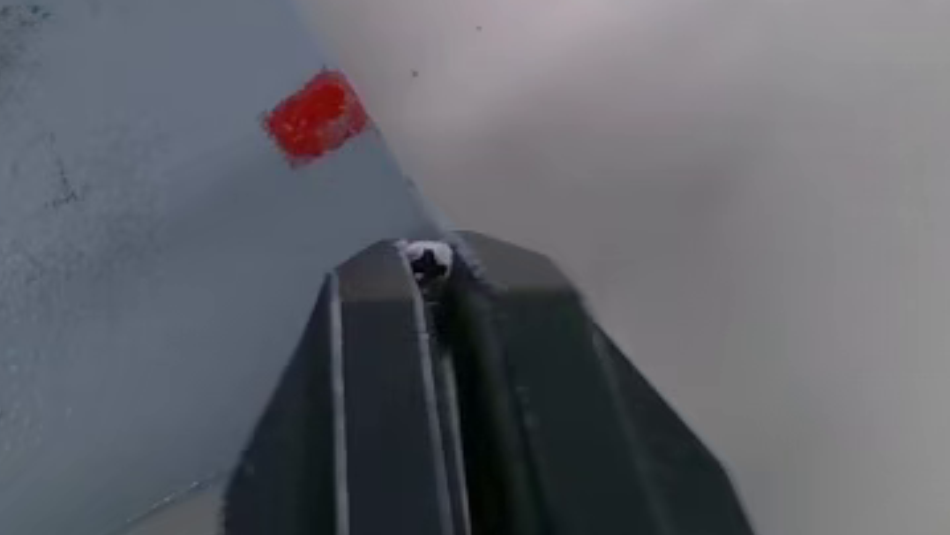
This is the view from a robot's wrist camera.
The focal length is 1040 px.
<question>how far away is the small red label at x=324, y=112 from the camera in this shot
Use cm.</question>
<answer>Close to 12.1 cm.</answer>
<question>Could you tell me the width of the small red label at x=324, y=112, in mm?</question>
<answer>The small red label at x=324, y=112: about 11 mm.</answer>
